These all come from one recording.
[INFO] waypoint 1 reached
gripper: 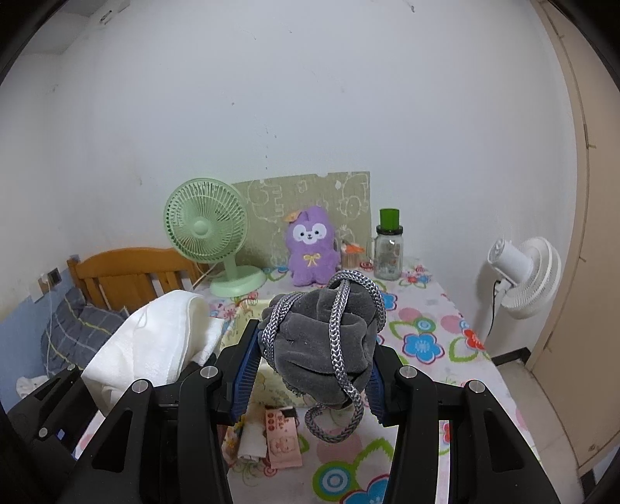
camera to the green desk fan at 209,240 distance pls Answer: 20.3 inches
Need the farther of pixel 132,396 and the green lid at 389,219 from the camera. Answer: the green lid at 389,219
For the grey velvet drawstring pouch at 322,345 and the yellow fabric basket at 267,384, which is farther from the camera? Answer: the yellow fabric basket
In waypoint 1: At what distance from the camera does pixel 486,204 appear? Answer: 25.2 inches
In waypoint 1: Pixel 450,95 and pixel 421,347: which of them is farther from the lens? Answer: pixel 450,95
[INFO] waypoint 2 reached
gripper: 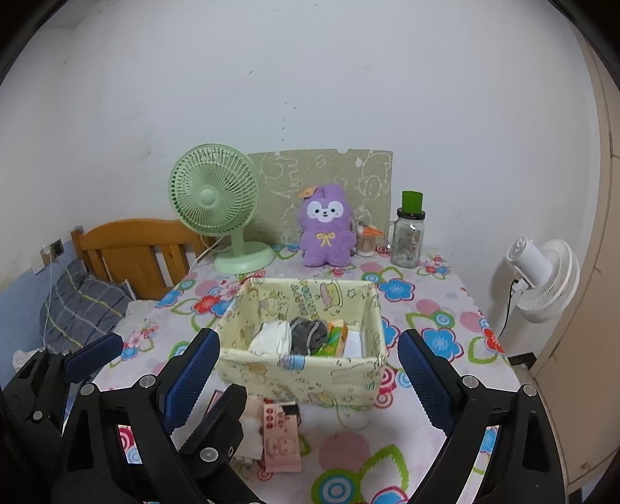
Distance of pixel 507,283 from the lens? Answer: 27.0 inches
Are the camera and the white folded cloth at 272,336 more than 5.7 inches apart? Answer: yes
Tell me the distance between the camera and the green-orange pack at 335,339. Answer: 12.5 inches
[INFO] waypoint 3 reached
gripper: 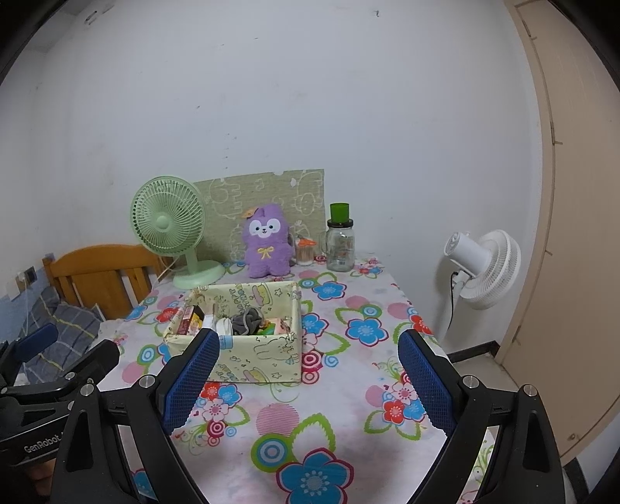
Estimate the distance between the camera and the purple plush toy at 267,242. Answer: 25.7 inches
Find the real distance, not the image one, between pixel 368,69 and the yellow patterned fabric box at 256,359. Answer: 33.0 inches
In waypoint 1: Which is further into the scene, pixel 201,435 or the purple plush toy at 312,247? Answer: the purple plush toy at 312,247
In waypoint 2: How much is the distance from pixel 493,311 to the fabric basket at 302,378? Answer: 36.5 inches
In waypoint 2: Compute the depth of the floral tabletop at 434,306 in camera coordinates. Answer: 16.7 inches
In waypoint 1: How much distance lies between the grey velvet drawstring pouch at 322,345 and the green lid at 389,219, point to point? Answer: 21.4 inches
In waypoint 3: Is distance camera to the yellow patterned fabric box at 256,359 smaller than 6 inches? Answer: no
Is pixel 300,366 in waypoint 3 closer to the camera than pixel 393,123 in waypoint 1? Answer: yes
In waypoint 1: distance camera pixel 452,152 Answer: 23.2 inches
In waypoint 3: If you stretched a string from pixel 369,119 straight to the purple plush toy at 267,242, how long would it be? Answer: 19.5 inches
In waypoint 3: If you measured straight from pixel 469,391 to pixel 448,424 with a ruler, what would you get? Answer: 0.5 inches
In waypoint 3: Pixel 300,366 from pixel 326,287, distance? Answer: 11.7 inches
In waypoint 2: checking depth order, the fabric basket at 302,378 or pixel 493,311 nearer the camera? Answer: the fabric basket at 302,378
